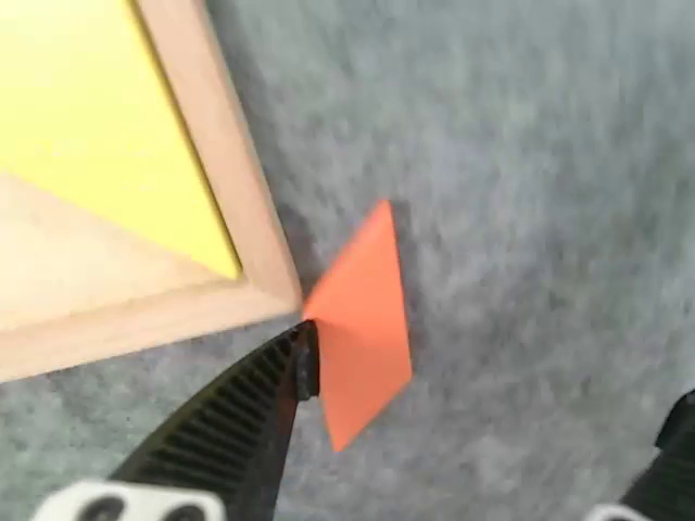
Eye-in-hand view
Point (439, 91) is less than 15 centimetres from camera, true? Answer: Yes
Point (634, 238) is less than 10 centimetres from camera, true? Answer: No
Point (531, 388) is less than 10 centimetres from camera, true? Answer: No
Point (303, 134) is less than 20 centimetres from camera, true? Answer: Yes
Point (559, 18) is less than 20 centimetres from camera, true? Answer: Yes
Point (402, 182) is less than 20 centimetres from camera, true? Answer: Yes
